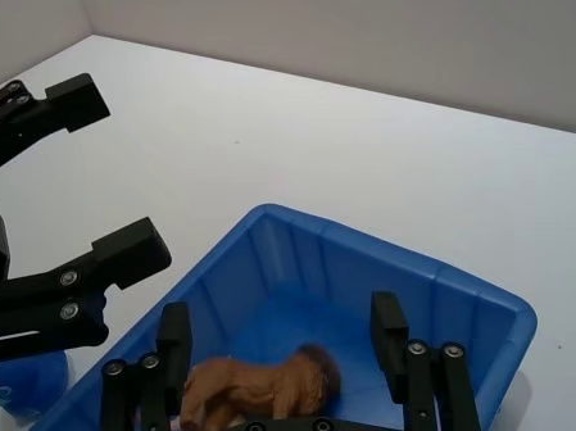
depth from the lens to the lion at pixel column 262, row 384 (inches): 10.9
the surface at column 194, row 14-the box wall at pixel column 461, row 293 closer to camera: box wall at pixel column 461, row 293
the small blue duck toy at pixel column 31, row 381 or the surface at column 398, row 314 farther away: small blue duck toy at pixel column 31, row 381
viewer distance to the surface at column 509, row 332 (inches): 9.7
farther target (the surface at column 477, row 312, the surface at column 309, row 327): surface at column 309, row 327
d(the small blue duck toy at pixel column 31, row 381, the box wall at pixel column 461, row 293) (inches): 10.4
